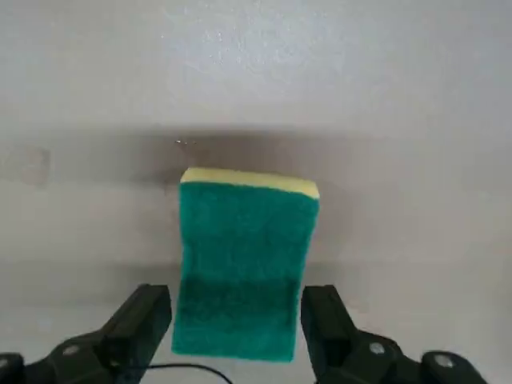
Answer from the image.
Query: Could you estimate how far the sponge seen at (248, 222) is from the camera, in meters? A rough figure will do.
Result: 0.15 meters
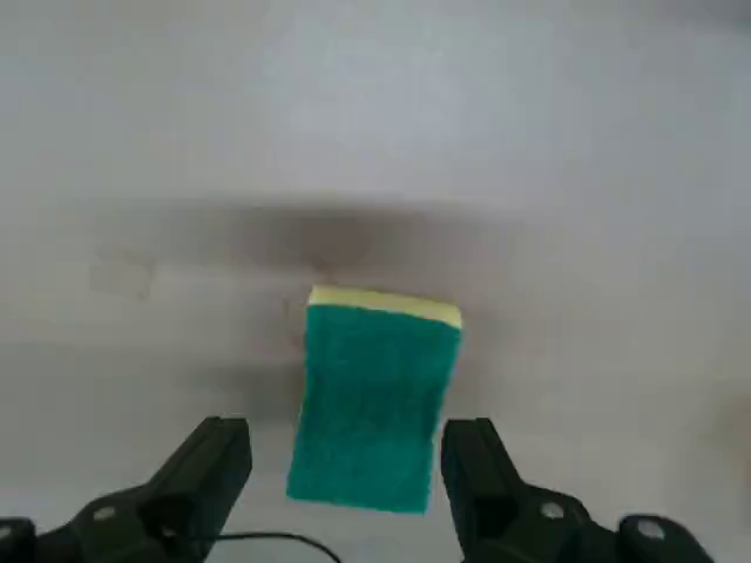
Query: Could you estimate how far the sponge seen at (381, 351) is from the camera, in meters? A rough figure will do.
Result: 0.19 meters
